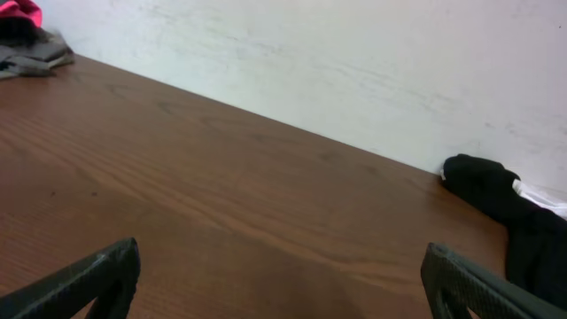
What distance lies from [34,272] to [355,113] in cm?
53.3

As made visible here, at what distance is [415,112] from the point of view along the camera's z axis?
1.838 feet

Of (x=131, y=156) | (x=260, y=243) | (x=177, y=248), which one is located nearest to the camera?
(x=177, y=248)

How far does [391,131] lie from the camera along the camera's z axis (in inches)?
23.14

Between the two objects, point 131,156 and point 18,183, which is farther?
point 131,156

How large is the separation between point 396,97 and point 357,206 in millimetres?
250

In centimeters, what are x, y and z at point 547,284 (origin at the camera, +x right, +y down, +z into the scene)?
(32.6, 15.5, 35.0)

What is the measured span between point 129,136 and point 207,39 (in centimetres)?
27.1

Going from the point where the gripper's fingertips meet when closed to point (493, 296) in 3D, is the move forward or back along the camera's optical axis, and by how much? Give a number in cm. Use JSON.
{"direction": "back", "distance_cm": 3.0}

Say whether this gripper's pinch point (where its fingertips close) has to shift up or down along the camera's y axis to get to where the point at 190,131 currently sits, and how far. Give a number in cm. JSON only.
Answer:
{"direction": "up", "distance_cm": 8.1}

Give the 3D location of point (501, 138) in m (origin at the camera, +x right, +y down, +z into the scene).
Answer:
(0.425, -0.038, 0.547)

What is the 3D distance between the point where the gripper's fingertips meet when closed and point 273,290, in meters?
0.205

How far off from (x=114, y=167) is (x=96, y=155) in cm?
3.7

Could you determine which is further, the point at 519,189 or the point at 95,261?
the point at 519,189

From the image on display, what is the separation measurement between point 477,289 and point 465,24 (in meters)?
0.553

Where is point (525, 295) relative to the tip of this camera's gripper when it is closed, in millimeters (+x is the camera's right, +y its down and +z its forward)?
(53, -5, -33)

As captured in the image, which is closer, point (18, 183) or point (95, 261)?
point (95, 261)

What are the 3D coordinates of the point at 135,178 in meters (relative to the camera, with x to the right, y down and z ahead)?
(-0.183, 0.026, 0.361)

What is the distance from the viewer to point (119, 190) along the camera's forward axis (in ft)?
1.100

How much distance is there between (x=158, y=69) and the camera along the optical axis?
25.17 inches

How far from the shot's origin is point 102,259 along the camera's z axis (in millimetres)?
77

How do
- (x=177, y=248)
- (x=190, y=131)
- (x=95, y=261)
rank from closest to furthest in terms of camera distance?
(x=95, y=261) < (x=177, y=248) < (x=190, y=131)

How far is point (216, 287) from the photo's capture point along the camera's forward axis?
264mm

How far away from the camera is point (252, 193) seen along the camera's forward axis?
394mm

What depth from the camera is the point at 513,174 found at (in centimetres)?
52.2

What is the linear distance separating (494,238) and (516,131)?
0.728 feet

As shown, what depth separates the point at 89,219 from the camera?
0.956 ft
